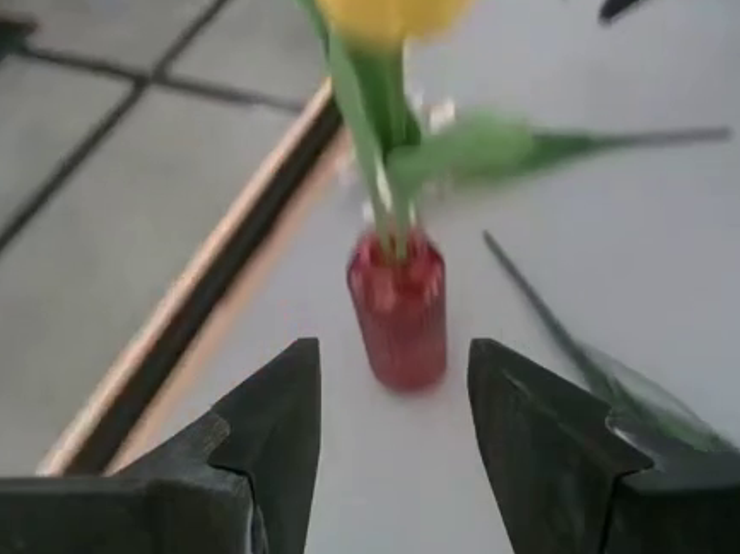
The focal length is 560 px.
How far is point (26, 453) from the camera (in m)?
1.330
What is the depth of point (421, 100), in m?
0.518
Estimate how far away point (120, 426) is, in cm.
37.5
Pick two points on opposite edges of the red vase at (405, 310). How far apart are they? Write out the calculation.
Physical size ≈ 4.7 cm
Opposite edges: (357, 312), (445, 310)
Size in the image = √((445 - 357)² + (312 - 310)²) = 88 px
